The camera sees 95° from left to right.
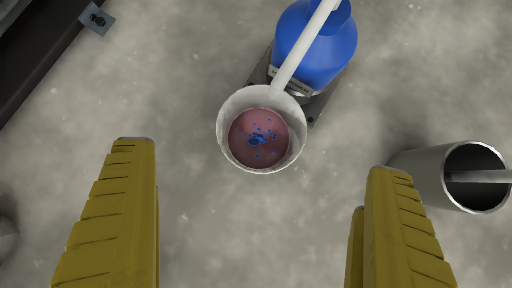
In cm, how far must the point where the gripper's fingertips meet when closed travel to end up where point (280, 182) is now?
13.8

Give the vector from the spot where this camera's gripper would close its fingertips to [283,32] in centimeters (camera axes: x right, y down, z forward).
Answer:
(2.1, -11.9, 5.8)

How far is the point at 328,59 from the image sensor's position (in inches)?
7.82

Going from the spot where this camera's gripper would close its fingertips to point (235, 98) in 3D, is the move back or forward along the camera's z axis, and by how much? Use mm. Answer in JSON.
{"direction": "forward", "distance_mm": 72}

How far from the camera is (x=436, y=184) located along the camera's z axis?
0.206 meters

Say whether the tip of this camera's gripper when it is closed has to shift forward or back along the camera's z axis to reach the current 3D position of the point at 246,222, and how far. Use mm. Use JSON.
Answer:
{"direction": "forward", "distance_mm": 125}

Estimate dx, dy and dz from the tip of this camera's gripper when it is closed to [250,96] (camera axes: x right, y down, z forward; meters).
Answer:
(-0.008, -0.069, 0.084)

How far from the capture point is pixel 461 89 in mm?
306

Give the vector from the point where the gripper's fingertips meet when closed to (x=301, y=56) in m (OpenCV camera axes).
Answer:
(0.023, -0.072, -0.012)

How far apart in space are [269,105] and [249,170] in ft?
0.273

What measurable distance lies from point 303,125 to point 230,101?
69mm

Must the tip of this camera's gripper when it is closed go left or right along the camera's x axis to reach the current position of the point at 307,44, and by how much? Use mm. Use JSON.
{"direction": "right", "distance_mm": 27}

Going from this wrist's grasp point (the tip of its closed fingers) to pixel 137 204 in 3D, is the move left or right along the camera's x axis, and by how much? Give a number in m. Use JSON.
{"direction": "left", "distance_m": 0.045}

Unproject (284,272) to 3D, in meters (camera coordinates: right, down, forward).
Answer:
(0.032, 0.144, 0.264)

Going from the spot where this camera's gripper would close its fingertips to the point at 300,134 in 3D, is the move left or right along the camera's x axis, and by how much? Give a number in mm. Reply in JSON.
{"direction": "right", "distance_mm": 39}

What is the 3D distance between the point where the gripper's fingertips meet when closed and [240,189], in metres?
0.135

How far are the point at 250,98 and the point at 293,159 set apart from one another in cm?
7.6

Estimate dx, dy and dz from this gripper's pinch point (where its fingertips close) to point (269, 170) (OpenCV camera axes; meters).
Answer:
(0.010, 0.001, 0.065)

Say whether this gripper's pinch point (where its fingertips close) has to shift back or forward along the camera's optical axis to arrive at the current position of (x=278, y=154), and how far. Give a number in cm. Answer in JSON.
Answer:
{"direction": "forward", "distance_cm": 10.8}

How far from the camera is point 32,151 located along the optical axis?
272 millimetres
